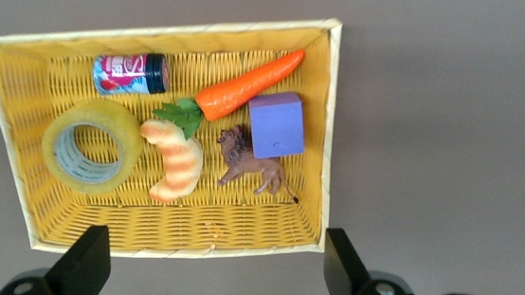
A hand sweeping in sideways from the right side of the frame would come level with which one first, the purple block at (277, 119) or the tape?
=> The purple block
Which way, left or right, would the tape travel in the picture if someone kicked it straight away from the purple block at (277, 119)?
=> Left
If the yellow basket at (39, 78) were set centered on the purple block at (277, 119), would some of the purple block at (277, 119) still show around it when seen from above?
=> No
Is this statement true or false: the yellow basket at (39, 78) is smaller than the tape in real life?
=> False
